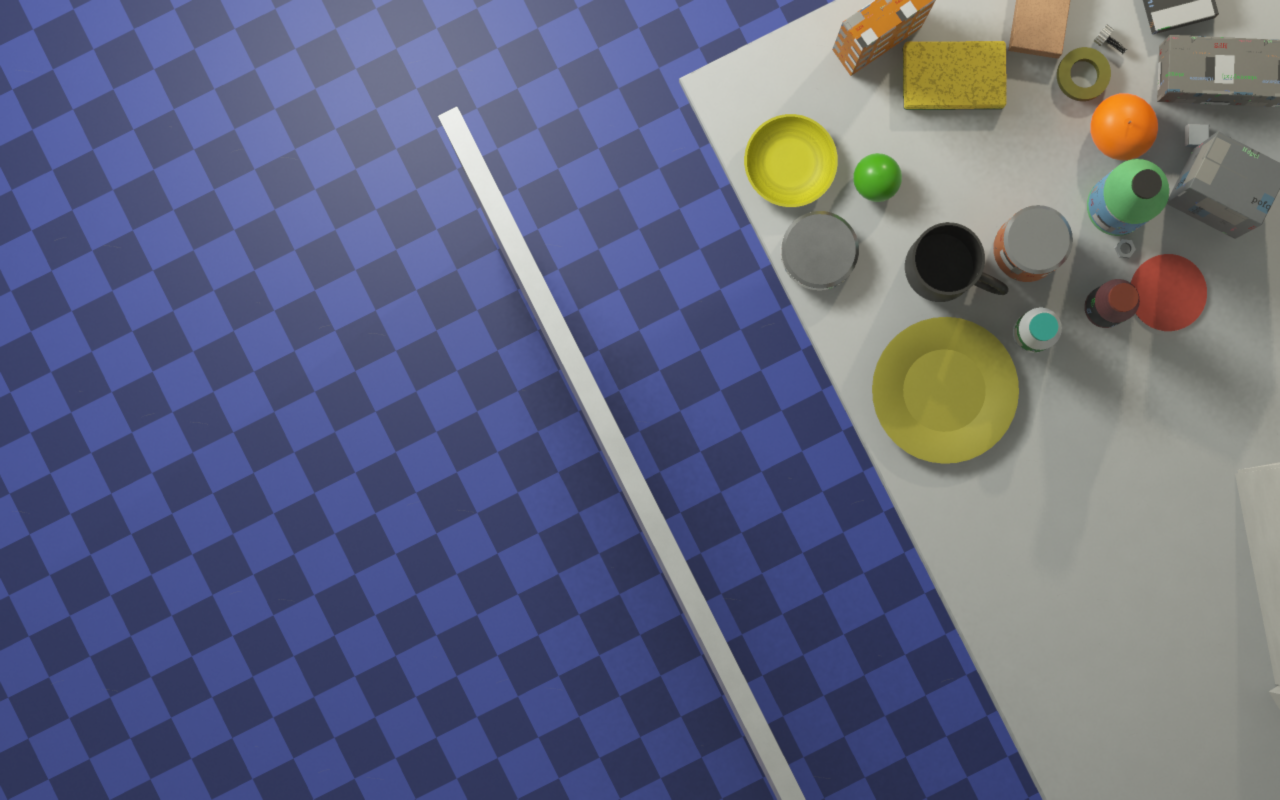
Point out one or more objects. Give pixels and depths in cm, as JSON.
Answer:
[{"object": "cube", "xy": [1196, 134], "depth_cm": 350.3}, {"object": "box", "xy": [1227, 185], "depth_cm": 337.0}]

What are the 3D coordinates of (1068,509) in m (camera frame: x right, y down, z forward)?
(0.470, 0.120, 3.507)

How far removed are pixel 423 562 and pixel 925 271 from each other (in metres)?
0.94

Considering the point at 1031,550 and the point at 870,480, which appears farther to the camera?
the point at 870,480

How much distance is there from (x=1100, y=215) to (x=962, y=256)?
0.16m

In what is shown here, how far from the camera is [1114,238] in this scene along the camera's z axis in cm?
352.1

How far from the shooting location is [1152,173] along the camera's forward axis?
331.0 cm

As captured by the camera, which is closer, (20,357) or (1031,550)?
(1031,550)

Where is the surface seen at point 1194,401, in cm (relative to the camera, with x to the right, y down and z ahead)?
(61.0, 0.2, 351.2)

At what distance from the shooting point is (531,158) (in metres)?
4.18

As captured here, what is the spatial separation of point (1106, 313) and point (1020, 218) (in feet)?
0.45

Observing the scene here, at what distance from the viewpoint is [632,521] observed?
4153 millimetres

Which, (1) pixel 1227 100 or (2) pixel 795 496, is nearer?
(1) pixel 1227 100

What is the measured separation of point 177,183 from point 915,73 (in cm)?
113.0

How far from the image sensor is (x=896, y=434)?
3.50 meters

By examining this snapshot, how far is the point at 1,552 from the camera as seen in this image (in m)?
4.15

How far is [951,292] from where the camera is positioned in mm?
3418

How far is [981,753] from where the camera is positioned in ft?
13.58
